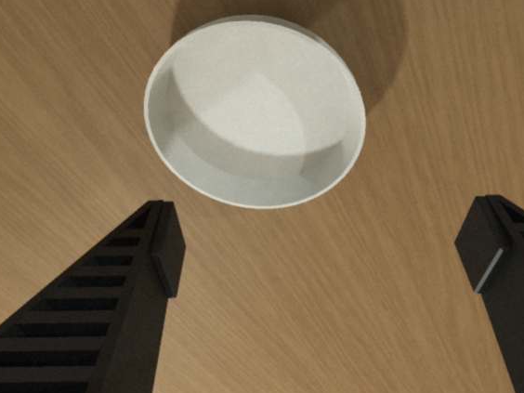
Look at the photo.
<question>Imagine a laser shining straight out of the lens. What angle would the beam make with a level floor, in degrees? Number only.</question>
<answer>46</answer>
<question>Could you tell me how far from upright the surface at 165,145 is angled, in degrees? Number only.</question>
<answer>8</answer>
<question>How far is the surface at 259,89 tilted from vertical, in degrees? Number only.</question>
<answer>90</answer>
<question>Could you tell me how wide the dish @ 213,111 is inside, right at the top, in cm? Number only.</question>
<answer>7.8</answer>
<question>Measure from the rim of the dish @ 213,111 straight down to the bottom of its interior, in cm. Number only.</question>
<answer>1.4</answer>
